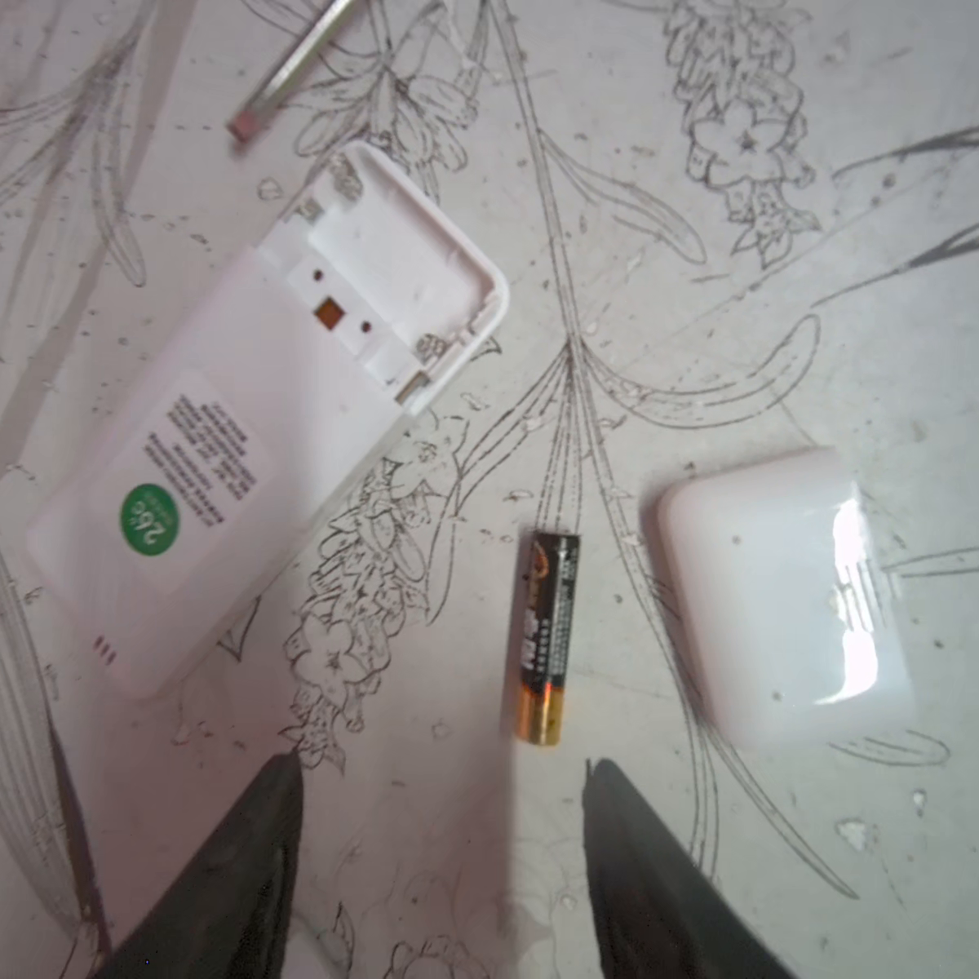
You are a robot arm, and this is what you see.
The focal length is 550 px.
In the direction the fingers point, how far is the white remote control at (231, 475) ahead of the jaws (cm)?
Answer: 5 cm.
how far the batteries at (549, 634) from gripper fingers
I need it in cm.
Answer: 4 cm.
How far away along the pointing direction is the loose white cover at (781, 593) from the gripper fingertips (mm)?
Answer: 24 mm.
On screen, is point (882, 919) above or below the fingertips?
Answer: Below.
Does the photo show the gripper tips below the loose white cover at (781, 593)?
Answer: Yes.
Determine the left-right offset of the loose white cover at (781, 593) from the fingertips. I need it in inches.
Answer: Right 3 in.
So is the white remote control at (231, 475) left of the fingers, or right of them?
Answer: Left.
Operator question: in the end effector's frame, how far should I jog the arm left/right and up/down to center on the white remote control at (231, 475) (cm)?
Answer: Left 5 cm; up 3 cm.
